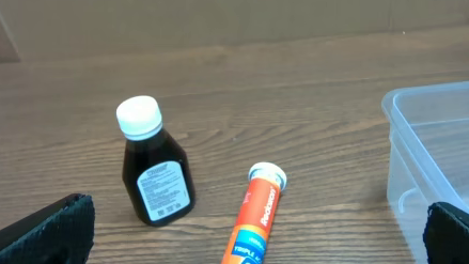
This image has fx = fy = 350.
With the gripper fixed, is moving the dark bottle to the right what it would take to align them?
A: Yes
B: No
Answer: A
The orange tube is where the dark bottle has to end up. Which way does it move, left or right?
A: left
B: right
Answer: B
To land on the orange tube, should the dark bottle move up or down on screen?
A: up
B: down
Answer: B
